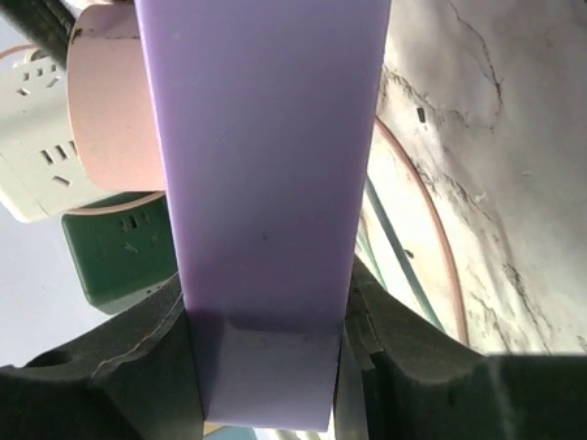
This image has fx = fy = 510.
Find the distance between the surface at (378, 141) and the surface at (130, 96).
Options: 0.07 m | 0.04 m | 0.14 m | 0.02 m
0.14 m
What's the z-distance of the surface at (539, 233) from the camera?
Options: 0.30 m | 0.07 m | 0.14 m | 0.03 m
0.14 m
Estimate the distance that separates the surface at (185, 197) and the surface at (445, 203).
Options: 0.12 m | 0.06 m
0.12 m
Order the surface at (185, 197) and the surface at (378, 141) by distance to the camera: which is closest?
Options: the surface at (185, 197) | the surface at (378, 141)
the surface at (185, 197)
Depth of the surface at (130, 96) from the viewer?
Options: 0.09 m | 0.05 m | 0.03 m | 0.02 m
0.09 m
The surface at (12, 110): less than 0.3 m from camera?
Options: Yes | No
Yes
